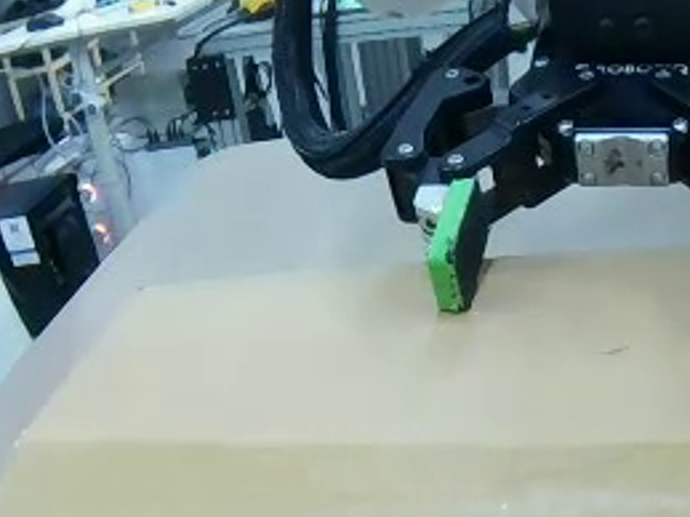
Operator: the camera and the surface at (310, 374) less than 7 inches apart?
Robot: no
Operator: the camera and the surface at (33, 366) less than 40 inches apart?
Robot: yes
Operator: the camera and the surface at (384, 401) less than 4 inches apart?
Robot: no
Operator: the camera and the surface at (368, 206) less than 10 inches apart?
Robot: no
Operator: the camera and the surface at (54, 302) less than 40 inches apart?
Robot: no
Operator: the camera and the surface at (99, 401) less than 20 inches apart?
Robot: yes
